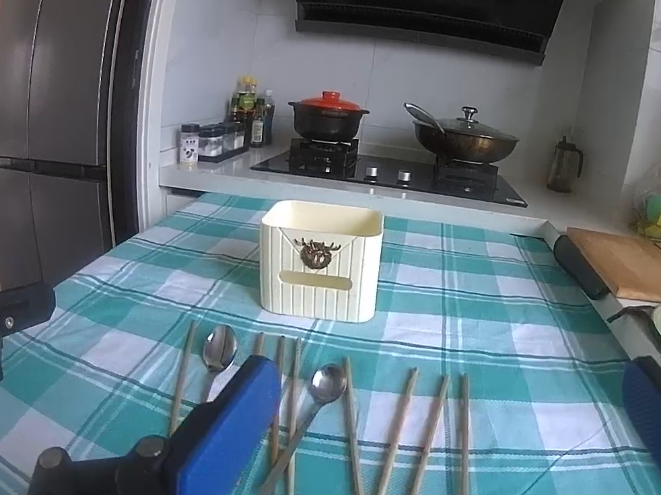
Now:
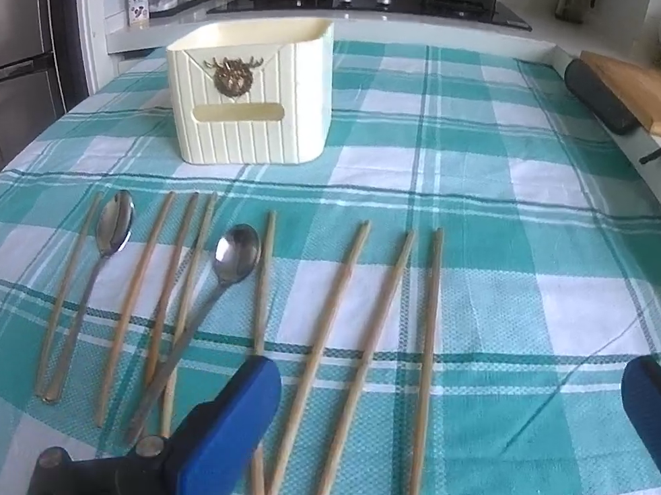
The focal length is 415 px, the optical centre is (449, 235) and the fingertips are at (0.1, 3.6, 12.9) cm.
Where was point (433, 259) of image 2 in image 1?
[463, 393]
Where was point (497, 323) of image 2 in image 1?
[507, 431]
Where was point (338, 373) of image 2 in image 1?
[409, 459]
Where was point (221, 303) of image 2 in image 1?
[320, 414]
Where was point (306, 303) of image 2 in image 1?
[381, 418]
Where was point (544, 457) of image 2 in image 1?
out of view
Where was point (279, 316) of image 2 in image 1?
[363, 424]
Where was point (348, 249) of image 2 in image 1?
[405, 385]
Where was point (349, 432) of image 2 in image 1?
[419, 491]
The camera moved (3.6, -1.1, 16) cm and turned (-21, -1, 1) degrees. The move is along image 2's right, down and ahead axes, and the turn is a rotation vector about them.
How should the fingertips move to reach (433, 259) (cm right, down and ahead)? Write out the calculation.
Match in image 1: (463, 393)
Lens distortion: small
With the camera's turn undone = (463, 393) rotated by (21, 1, -1) degrees = (470, 234)
Disparity in x = 470 − 433 = 37 px
Pixels from centre = 470 − 449 = 21 px
Depth = (focal length × move right − pixels from centre × move ahead) / disparity = (415 × 3.6 − 21 × 16) / 37 = (1494 − 336) / 37 = 1158 / 37 = 31.3 cm
Right of the camera = (x − centre x) × depth / focal length = (433 − 449) × 31.3 / 415 = -1.2 cm
Down from the camera = (y − centre y) × depth / focal length = (259 − 235) × 31.3 / 415 = 1.8 cm
Offset = (right, down, depth) − fingertips = (-1.2, 1.8, 31.3) − (0.1, 3.6, 12.9) = (-1.3, -1.8, 18.4) cm
Would the fingertips close on that exact spot? no
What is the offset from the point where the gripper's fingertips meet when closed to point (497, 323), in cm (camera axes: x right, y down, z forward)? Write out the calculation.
Match in image 1: (507, 431)
Lens distortion: too large to triangulate
Estimated depth ≈ 27.4 cm
Right of the camera = (x − centre x) × depth / focal length = (497 − 449) × 27.4 / 415 = 3.2 cm
Down from the camera = (y − centre y) × depth / focal length = (323 − 235) × 27.4 / 415 = 5.8 cm
Offset = (right, down, depth) − fingertips = (3.2, 5.8, 27.4) − (0.1, 3.6, 12.9) = (3.1, 2.2, 14.5) cm
Would the fingertips close on that exact spot? no
